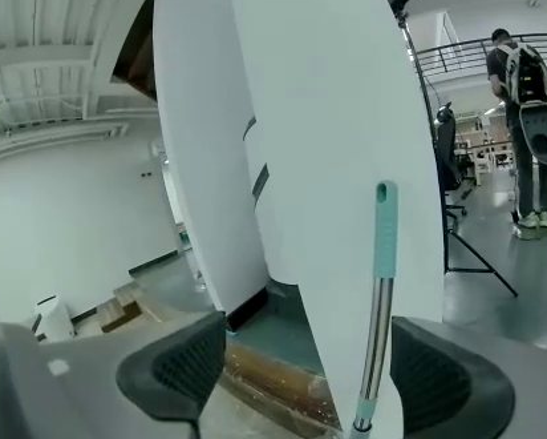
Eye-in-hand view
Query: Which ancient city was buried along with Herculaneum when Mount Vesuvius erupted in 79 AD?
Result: Pompeii was buried in that eruption.
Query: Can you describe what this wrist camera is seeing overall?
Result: The view shows a bright indoor space with tall white panels in the middle and a metal pole with a teal handle standing in front of them. Dark, textured gripper fingers reach in from the lower part of the view. On the right, someone wearing a backpack stands in an open area with a railing above, and a white wall and ceiling fill the left.
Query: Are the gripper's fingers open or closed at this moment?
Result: Open
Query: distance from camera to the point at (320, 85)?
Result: From where the picture was taken, the point at (320, 85) is about 7.5in away.
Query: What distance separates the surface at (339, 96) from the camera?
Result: The surface at (339, 96) lies at roughly 7.1in from the camera.
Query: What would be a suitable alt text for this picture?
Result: A robot gripper faces a teal-handled metal pole in front of white panels in a large indoor space.
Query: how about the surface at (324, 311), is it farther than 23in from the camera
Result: No.
